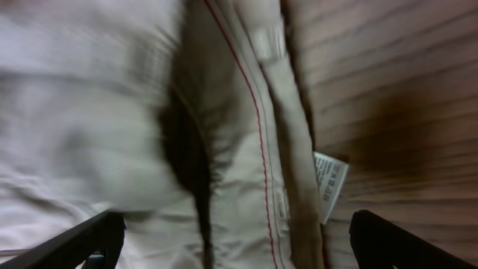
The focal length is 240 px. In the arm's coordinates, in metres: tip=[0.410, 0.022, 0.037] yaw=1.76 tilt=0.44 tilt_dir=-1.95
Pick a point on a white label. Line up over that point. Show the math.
White label: at (331, 167)
Going straight down, the gripper lands at: (264, 183)
Offset right in the picture: about 0.033 m
Offset up in the picture: about 0.012 m
Picture right, in the arm's axes = (cos(yaw), sin(yaw)) = (cos(1.76), sin(1.76)) = (-0.188, 0.982)
Picture up, in the arm's axes = (-sin(yaw), cos(yaw)) = (-0.982, -0.188)
Move = offset right * picture right + offset up * picture up = 0.033 * (-0.188, 0.982) + 0.012 * (-0.982, -0.188) = (-0.018, 0.030) m
Goal = tip + move = (0.410, 0.022) + (-0.018, 0.030) = (0.392, 0.052) m
Distance to move = sqrt((-0.018)^2 + 0.030^2) = 0.035 m
Already lined up (within 0.02 m)? 0.035 >= 0.02, so no
